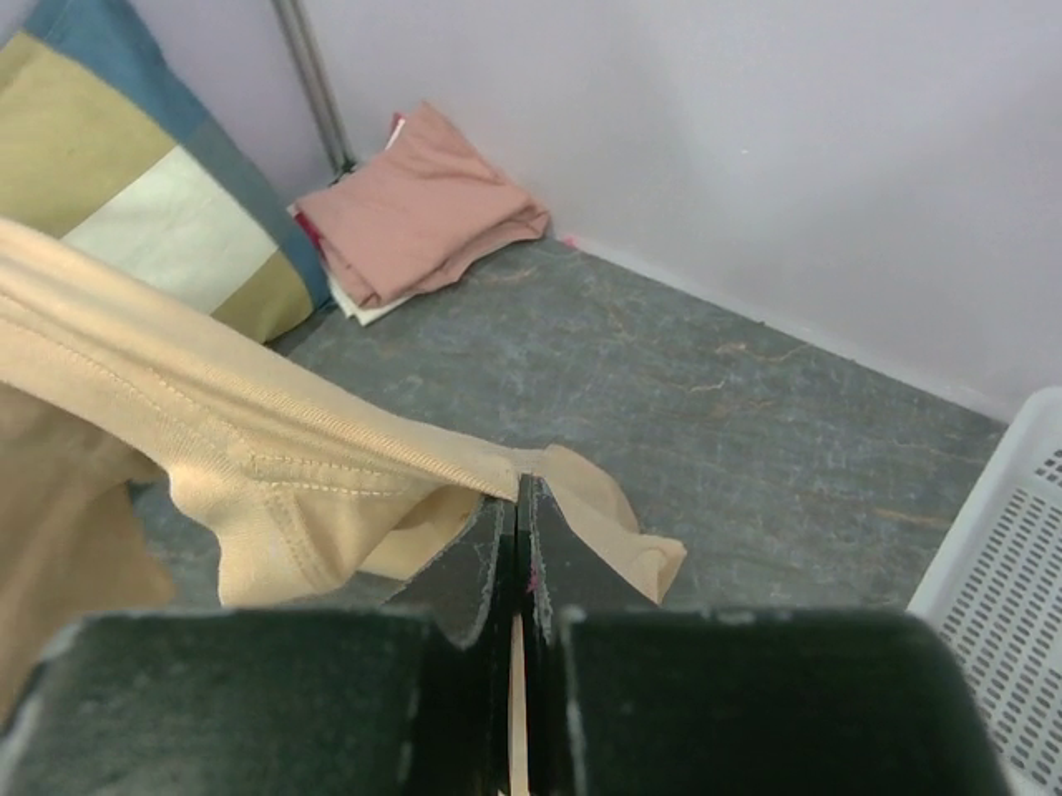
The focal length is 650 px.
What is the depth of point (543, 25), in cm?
66.3
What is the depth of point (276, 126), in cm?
90.7
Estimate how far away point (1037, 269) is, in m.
0.56
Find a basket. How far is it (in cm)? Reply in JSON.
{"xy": [989, 589], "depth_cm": 57.8}
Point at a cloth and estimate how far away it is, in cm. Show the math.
Pixel: (404, 224)
Edge pixels: (337, 281), (488, 165)
Apparent span = sqrt((488 - 337)^2 + (281 - 165)^2) = 190 px
Physical span ≈ 25.1 cm
Depth = focal length * physical span / apparent span = 650 * 25.1 / 190 = 85.9 cm
